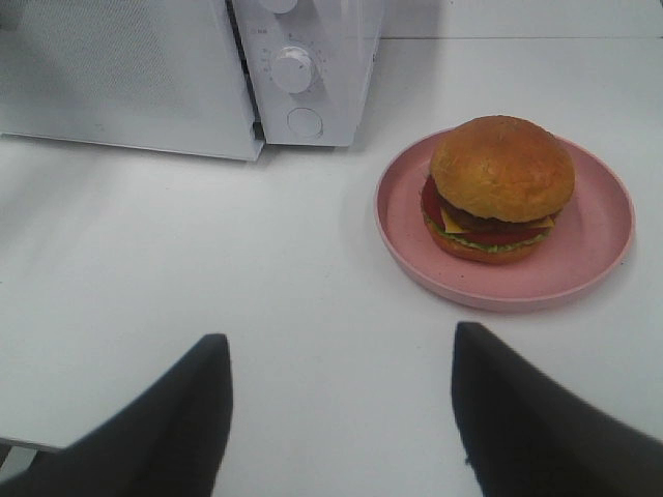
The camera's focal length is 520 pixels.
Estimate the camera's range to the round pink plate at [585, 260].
~16.2in
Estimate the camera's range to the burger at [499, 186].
~14.4in
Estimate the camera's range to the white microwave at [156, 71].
~19.1in
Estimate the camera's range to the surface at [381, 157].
~20.8in
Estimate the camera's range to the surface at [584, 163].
~18.2in
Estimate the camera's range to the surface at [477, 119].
~15.5in
